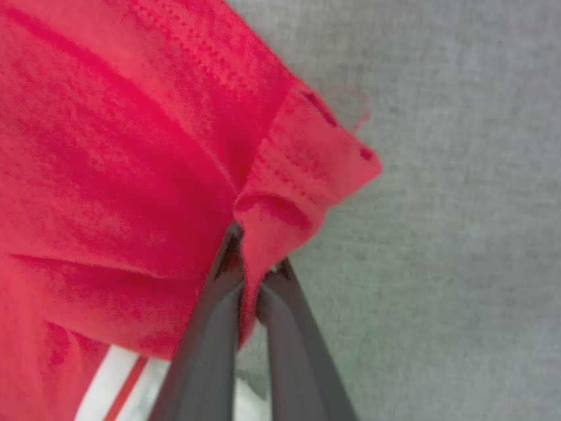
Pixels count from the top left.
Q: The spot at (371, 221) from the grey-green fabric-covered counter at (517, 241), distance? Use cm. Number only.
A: 5.3
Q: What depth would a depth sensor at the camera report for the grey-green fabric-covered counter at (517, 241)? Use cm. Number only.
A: 11.8
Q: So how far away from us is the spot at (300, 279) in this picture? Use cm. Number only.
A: 11.2
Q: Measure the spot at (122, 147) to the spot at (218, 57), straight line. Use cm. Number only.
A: 4.0
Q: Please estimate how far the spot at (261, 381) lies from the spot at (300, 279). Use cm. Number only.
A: 4.2
